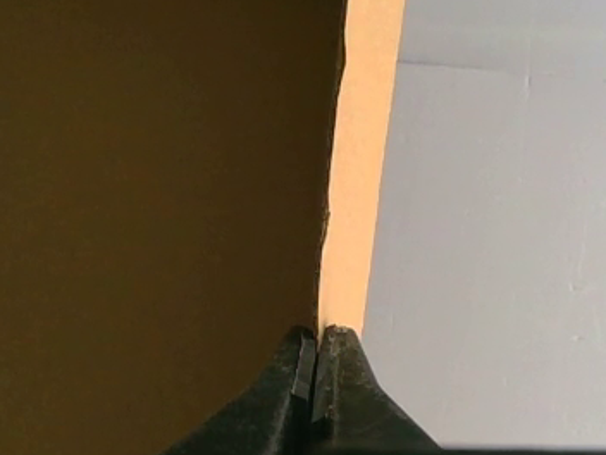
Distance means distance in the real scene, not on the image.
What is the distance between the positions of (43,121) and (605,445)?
493 mm

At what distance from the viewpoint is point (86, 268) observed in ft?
0.755

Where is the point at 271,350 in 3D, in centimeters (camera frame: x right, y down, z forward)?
(-0.9, 3.5, 21.1)

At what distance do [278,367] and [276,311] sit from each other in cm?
9.9

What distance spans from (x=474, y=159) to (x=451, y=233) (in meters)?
0.061

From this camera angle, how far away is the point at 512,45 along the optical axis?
0.581m

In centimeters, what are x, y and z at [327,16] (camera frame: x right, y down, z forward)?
(0.8, -6.5, 23.5)

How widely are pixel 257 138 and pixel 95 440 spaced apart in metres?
0.100

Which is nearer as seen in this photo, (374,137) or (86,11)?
(374,137)

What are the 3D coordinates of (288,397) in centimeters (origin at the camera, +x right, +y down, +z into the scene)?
(-0.2, 2.3, 10.1)

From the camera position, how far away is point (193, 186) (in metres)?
0.229

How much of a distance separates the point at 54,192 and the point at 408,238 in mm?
398

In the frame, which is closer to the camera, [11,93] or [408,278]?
[11,93]

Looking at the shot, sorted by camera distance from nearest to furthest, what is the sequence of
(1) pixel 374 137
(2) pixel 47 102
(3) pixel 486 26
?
(1) pixel 374 137 < (2) pixel 47 102 < (3) pixel 486 26

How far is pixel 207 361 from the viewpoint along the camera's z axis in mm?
214

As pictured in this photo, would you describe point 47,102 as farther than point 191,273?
Yes

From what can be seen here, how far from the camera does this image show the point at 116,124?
240mm

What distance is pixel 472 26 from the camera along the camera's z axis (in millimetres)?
588

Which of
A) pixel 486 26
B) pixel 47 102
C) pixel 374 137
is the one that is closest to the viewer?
pixel 374 137

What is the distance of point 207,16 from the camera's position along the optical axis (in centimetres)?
24.3

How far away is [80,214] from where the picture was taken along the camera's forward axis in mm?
235

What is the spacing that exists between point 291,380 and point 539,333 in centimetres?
50.6

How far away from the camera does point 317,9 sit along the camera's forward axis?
0.236 metres
